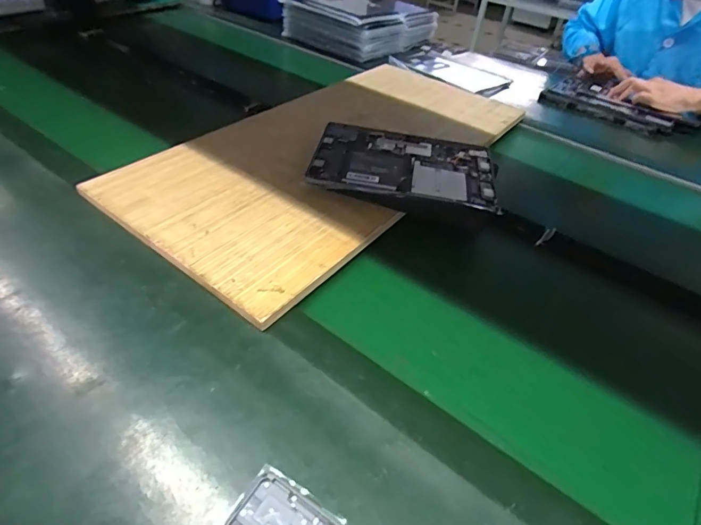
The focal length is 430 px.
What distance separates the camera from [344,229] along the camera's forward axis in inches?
20.89

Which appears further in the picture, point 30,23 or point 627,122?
point 30,23

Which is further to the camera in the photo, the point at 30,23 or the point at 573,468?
the point at 30,23

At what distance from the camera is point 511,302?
608 mm

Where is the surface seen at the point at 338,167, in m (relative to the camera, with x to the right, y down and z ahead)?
(-0.017, -0.131, 0.585)

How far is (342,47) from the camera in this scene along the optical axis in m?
1.072

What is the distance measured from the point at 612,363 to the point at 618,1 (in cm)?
97.3

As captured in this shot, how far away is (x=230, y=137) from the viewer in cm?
68.7

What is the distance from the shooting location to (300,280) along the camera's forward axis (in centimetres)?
46.4

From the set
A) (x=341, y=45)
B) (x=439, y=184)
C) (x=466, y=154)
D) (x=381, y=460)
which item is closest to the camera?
(x=381, y=460)

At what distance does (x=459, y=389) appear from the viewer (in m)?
0.412

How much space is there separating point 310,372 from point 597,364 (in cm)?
44.0

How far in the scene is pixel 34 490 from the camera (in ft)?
1.067

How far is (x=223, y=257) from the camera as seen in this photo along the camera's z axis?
480 millimetres

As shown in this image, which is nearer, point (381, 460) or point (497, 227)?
point (381, 460)

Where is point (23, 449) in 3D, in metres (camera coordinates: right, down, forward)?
(-0.266, 0.152, 0.346)

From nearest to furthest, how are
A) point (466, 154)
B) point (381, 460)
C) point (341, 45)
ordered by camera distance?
point (381, 460) → point (466, 154) → point (341, 45)

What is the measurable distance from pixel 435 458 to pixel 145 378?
0.267 meters

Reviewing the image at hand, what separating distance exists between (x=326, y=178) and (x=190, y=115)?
573 millimetres

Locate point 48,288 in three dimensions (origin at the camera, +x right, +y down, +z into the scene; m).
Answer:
(-0.331, 0.028, 0.467)

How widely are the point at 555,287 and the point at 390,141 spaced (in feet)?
1.046

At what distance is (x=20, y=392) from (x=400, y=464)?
13.25 inches

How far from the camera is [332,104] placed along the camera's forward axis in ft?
2.527
